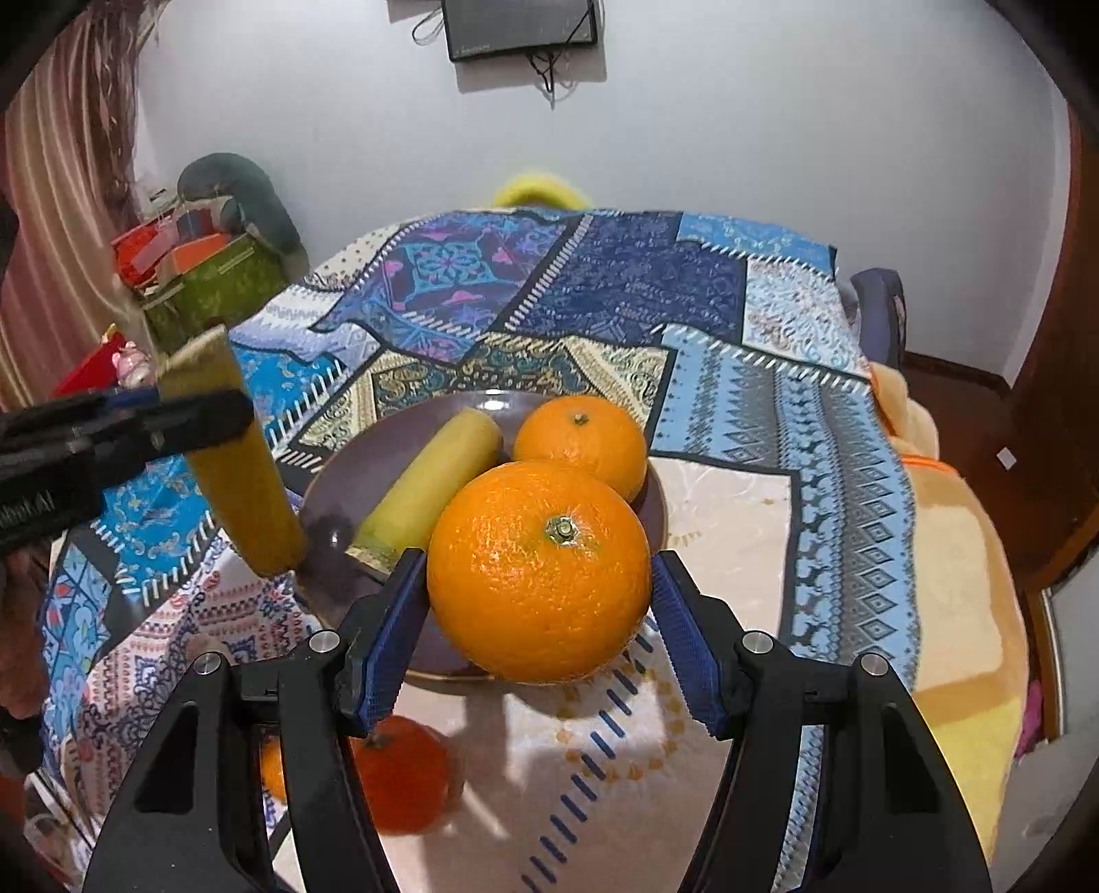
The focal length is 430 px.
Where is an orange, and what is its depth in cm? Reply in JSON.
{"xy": [536, 553], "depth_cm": 9.8}
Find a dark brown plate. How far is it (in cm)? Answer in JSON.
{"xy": [364, 469], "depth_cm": 23.9}
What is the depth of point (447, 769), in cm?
12.3
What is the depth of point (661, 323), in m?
0.33
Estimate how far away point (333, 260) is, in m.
0.45
